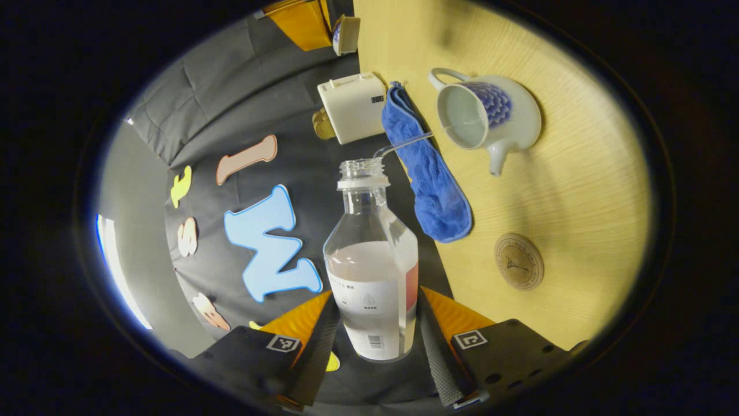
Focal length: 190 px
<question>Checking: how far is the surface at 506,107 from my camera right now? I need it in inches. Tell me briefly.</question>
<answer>The z-distance from the camera to the surface at 506,107 is 3.3 in.</answer>
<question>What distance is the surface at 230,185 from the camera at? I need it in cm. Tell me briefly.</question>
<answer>The surface at 230,185 appears at a camera distance of 57.6 cm.</answer>
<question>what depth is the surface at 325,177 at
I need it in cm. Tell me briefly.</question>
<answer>Along the camera's viewing axis, the surface at 325,177 is 56.0 cm out.</answer>
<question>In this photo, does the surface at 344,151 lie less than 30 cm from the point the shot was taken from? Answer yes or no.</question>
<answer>no</answer>
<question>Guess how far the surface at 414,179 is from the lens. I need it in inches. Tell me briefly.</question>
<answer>The surface at 414,179 appears at a camera distance of 15.9 in.</answer>
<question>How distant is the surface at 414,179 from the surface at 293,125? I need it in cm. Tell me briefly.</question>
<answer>The Euclidean distance from the surface at 293,125 to the surface at 414,179 measures 53.5 cm.</answer>
